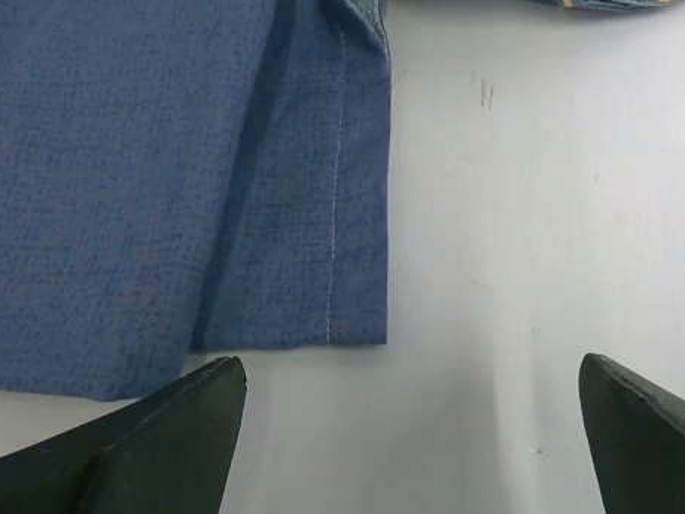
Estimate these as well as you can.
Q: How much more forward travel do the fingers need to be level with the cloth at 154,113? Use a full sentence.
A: Along the tool axis, the cloth at 154,113 sits beyond the tool tip by 9.0 cm.
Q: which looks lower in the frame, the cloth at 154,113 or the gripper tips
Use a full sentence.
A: The gripper tips are lower in the frame.
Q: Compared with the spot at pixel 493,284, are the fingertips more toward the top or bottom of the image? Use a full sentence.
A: The fingertips are nearer the bottom of the image than the spot at pixel 493,284.
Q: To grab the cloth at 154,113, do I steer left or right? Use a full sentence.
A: Horizontally, the cloth at 154,113 is offset from the gripper to the left.
